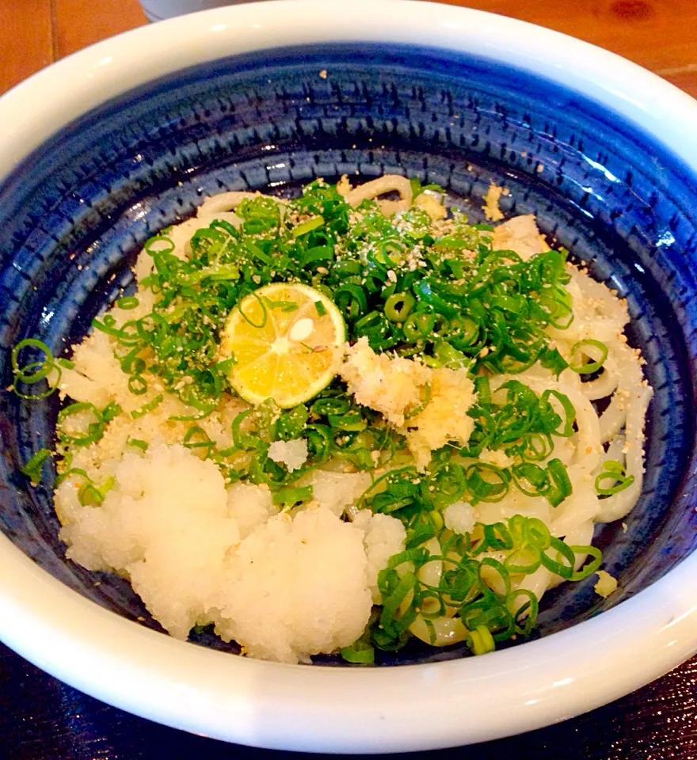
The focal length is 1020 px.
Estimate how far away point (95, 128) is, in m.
0.290
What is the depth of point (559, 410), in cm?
28.1
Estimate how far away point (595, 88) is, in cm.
28.4
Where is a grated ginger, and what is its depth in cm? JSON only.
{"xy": [408, 394], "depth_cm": 25.9}
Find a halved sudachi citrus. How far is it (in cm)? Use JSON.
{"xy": [283, 344], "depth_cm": 27.4}
